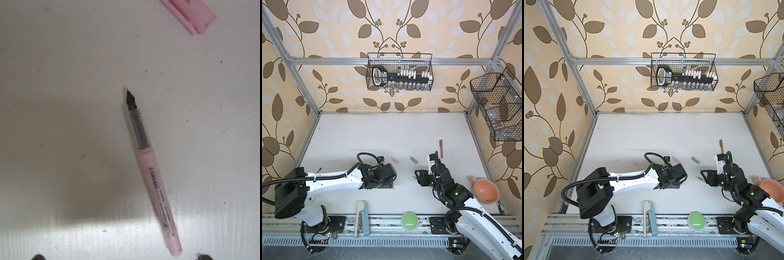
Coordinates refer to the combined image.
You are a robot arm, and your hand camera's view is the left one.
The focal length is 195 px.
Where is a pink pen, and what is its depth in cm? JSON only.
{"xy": [153, 175], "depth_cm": 14.7}
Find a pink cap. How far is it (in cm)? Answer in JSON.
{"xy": [182, 6], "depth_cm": 13.5}
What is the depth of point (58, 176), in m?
0.14
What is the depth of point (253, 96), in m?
0.15
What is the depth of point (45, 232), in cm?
14.5
